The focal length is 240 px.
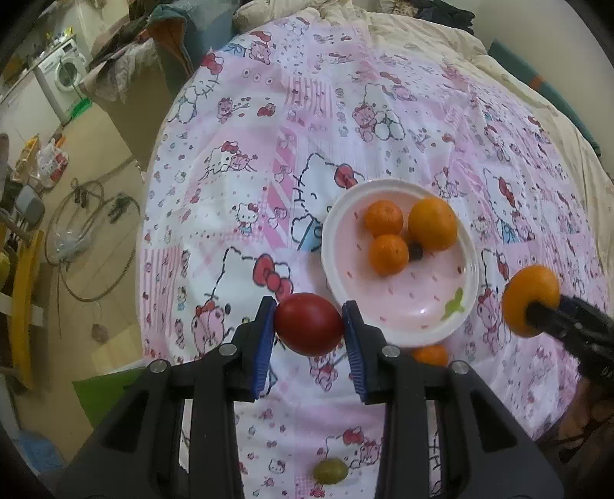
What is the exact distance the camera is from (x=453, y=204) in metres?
0.297

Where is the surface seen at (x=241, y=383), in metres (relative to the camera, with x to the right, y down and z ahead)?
(-0.022, 0.046, 0.067)

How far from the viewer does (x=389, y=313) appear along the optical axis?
9.09 inches

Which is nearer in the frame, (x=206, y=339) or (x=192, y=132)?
(x=206, y=339)

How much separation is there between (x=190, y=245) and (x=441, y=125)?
455 millimetres

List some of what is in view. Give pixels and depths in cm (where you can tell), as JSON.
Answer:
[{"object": "washing machine", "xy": [63, 74]}, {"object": "small mandarin", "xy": [430, 354], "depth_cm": 19.1}, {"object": "dark red tomato", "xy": [308, 323], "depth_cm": 10.6}, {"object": "pink Hello Kitty cloth", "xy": [307, 134], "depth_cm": 30.2}, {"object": "small dark fruit", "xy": [416, 251], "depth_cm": 24.9}, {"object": "yellow stand", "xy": [22, 299]}]

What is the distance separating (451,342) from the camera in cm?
22.4

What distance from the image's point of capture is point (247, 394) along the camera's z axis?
2.57 inches

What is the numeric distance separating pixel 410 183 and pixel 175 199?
0.989ft

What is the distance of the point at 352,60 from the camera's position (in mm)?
371

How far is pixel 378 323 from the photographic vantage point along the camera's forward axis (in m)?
0.216

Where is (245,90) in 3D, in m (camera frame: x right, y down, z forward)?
(-0.100, -0.248, 0.307)

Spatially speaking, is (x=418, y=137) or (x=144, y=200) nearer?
(x=144, y=200)

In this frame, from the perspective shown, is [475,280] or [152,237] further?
[152,237]

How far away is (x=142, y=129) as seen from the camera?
0.540 meters

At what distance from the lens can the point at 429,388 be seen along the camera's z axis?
6.2cm

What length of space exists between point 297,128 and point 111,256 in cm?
89.2

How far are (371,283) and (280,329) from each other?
0.524ft
